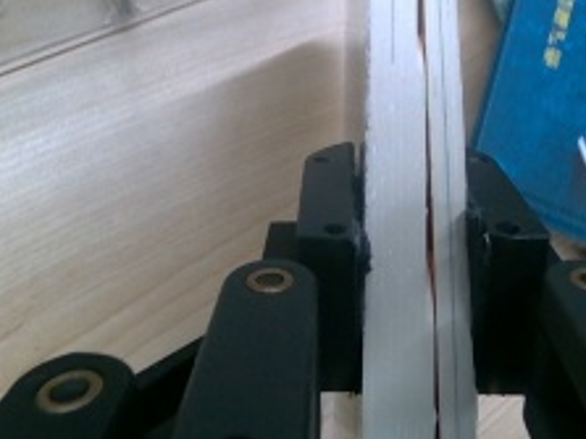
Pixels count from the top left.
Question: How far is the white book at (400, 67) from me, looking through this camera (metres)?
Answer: Approx. 0.095 m

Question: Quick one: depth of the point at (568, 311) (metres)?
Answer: Approx. 0.066 m

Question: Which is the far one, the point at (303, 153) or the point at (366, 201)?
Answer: The point at (303, 153)

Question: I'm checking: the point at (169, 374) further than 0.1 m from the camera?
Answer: No

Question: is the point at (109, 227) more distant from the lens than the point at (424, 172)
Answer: Yes

